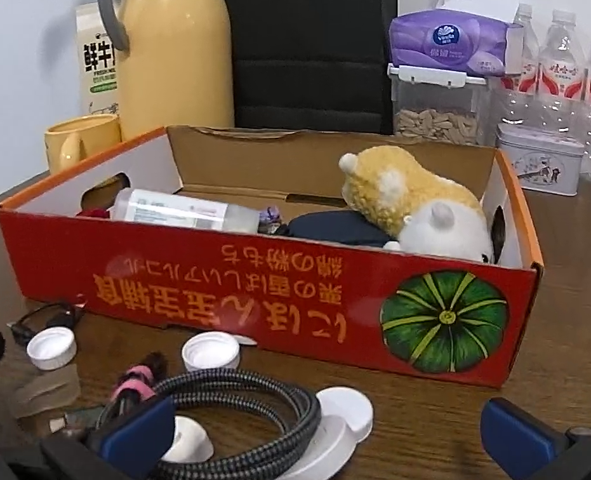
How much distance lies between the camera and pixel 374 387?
0.219 meters

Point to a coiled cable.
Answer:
[233, 428]

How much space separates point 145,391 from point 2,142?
1.048 metres

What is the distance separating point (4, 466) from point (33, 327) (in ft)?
0.782

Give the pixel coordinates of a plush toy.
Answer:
(411,206)

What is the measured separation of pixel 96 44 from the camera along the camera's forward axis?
22.44 inches

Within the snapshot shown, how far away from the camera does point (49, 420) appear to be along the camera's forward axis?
0.651 feet

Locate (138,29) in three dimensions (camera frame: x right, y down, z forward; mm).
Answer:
(-169, -227, 451)

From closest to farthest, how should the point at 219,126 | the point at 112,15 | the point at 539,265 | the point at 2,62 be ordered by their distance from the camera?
the point at 539,265
the point at 112,15
the point at 219,126
the point at 2,62

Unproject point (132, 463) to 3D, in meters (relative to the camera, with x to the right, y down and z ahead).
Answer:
(-0.040, 0.052, 0.099)

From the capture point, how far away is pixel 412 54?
49.3cm

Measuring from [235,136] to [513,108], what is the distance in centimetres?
35.7

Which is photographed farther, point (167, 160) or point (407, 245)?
point (167, 160)

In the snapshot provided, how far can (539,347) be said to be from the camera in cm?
24.3

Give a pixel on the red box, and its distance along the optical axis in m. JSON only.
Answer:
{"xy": [265, 301], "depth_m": 0.231}

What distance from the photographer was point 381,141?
1.320ft

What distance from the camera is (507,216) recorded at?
0.905ft

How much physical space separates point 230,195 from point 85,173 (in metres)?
0.153

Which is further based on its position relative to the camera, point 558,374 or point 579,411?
point 558,374

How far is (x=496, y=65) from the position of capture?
1.453 feet
